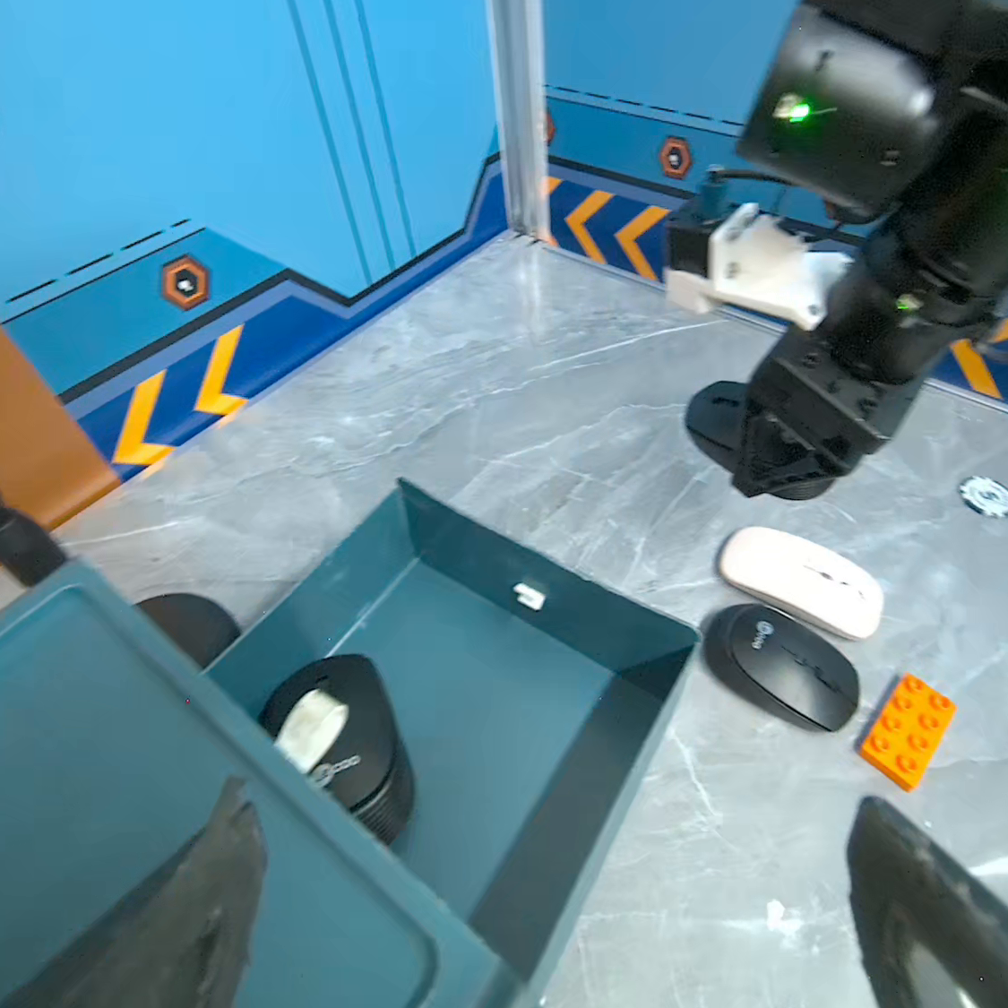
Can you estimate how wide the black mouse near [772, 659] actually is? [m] ~0.06 m
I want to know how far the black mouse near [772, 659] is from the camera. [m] ~0.38 m
